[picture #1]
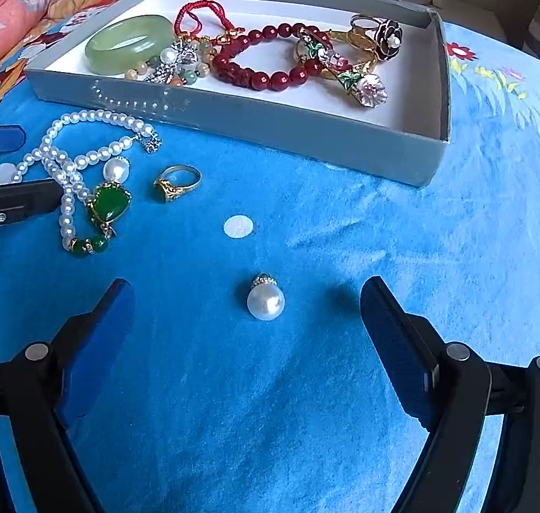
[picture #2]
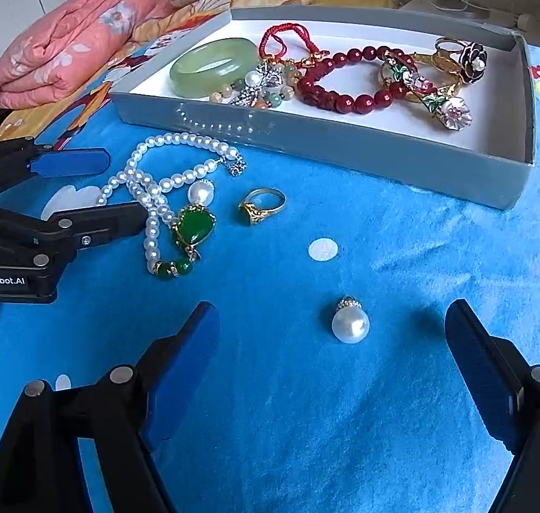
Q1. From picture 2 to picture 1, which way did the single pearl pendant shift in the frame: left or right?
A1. left

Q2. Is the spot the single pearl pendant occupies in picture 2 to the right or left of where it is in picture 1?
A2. right

